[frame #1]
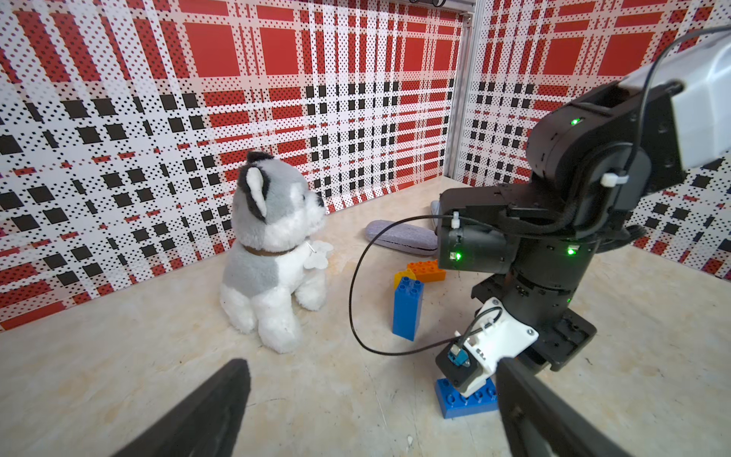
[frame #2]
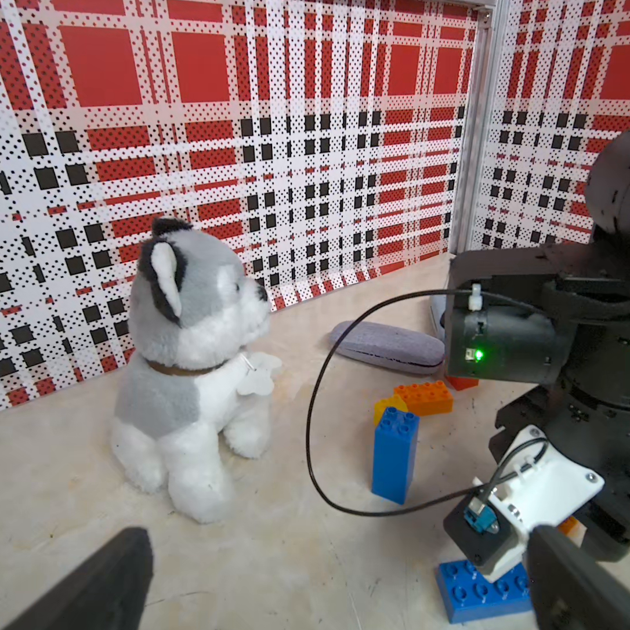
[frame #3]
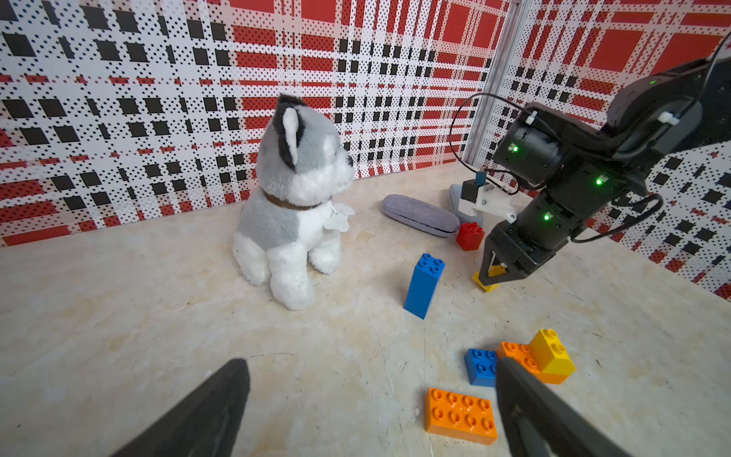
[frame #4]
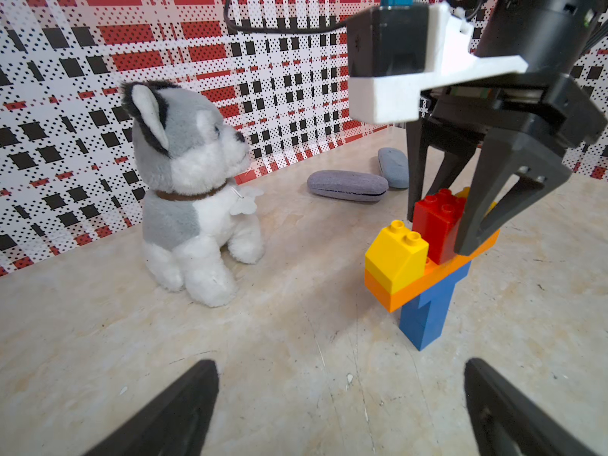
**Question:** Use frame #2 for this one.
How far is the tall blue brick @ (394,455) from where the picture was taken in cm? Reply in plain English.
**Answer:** The depth at the tall blue brick @ (394,455) is 34.0 cm.

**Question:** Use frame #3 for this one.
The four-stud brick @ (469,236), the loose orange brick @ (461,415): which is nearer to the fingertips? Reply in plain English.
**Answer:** Between the four-stud brick @ (469,236) and the loose orange brick @ (461,415), the closer to the fingers is the loose orange brick.

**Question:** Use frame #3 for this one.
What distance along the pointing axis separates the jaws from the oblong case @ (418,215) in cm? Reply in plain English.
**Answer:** The forward offset of the oblong case @ (418,215) from the gripper's fingertips along the gripper's axis is 39.0 cm.

